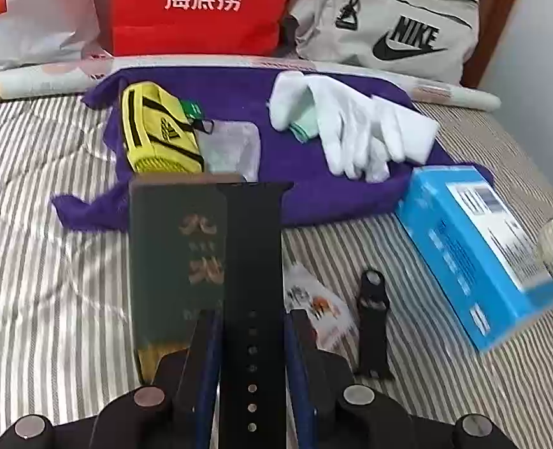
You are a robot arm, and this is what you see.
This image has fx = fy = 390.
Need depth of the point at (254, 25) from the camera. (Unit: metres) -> 0.477 m
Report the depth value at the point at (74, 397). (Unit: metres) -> 0.192 m
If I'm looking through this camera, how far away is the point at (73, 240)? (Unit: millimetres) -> 266 mm
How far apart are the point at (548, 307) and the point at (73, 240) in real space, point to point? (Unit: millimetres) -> 375 mm
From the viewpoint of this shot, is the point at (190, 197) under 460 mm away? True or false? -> true
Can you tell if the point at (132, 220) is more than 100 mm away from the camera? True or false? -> true
